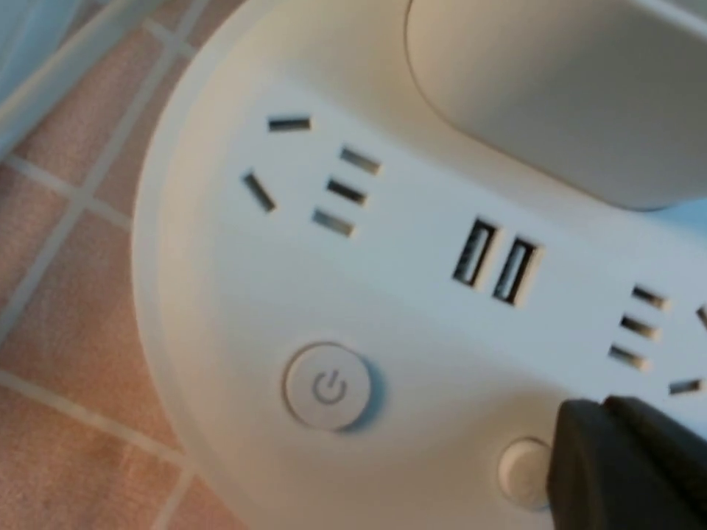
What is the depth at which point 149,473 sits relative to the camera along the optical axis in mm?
140

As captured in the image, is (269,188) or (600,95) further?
(269,188)

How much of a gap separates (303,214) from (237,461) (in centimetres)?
4.5

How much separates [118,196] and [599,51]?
98 millimetres

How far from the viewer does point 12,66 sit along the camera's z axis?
132mm

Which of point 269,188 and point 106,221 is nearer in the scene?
point 269,188

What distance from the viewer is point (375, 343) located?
12.0 centimetres

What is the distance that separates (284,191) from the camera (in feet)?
0.387

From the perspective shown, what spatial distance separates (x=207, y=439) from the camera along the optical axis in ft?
0.381

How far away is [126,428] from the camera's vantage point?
0.139 metres

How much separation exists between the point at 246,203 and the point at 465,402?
0.176ft

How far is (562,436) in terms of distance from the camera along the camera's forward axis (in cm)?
11.4

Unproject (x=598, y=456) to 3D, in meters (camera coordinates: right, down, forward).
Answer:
(0.036, 0.028, 0.098)

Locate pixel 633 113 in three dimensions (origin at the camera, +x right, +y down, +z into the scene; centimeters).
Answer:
(3.9, -2.1, 9.4)

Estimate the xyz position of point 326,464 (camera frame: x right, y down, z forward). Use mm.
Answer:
(-5, 35, 118)

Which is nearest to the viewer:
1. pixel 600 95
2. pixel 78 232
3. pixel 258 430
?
pixel 600 95

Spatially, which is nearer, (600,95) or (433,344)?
(600,95)

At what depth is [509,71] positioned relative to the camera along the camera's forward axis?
9.7 centimetres

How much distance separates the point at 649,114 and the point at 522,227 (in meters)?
0.038

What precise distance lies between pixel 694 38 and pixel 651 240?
6.4 centimetres

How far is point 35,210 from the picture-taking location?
0.135m

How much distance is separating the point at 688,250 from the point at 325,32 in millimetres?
82

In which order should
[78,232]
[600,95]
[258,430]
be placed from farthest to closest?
[78,232] > [258,430] > [600,95]
